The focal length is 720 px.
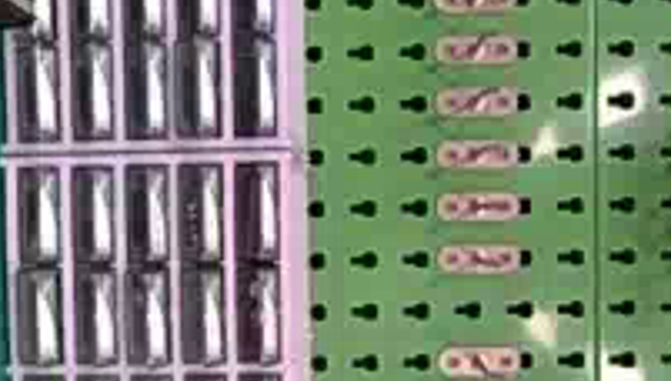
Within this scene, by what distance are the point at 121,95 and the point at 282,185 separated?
0.141 meters

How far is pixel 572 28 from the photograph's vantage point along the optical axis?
691 millimetres

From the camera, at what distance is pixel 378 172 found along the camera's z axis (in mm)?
696

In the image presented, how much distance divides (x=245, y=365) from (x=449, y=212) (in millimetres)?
254

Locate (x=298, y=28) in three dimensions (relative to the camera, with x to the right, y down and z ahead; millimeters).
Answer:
(-33, -148, 676)

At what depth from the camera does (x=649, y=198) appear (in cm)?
68.0

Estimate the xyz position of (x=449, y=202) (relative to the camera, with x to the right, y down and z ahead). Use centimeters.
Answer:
(10.9, 1.2, 68.9)

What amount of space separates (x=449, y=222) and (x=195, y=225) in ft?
0.837

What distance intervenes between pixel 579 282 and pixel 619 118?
161 mm

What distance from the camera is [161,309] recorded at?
0.544m

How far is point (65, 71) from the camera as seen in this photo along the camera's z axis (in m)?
0.561

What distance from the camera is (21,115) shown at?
1.848ft

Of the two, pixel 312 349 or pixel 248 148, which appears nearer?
pixel 248 148

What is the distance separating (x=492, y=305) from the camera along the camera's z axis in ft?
2.245

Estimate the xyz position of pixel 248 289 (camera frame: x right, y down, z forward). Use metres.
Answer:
(-0.066, 0.076, 0.552)

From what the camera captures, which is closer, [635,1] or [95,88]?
[95,88]

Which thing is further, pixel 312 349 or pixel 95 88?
pixel 312 349

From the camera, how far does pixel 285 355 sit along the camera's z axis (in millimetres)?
541

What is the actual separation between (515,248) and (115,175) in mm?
368

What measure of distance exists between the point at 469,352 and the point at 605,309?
13.8 cm

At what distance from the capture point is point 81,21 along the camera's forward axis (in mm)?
567
